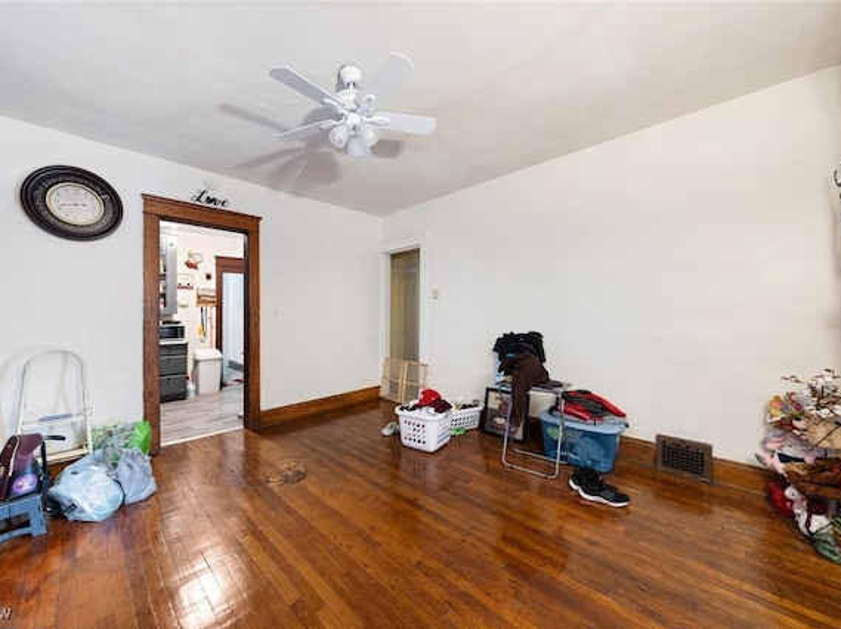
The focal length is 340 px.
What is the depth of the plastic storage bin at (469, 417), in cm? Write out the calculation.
Edges: (451, 417), (481, 417)
Physical size across the view ≈ 30.5 cm
Apparent size = 481 - 451 = 30 px
Depth = focal length * physical size / apparent size = 340 * 30.5 / 30 = 345.7 cm
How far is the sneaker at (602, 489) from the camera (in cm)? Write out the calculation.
Edges: (574, 468), (625, 507)
Physical size across the view ≈ 42.1 cm
Apparent size = sqrt((625 - 574)^2 + (507 - 468)^2) = 64 px
Depth = focal length * physical size / apparent size = 340 * 42.1 / 64 = 223.7 cm
